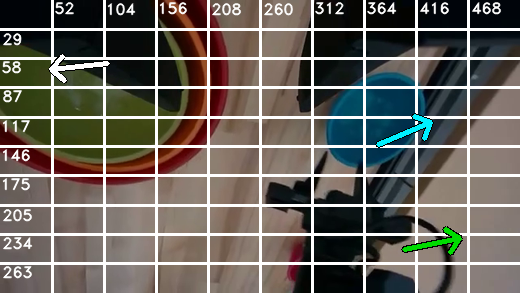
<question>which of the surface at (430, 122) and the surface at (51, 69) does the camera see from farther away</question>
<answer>surface at (430, 122)</answer>
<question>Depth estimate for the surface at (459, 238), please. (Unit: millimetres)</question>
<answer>633</answer>
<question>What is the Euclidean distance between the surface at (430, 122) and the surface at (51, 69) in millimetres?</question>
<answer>572</answer>
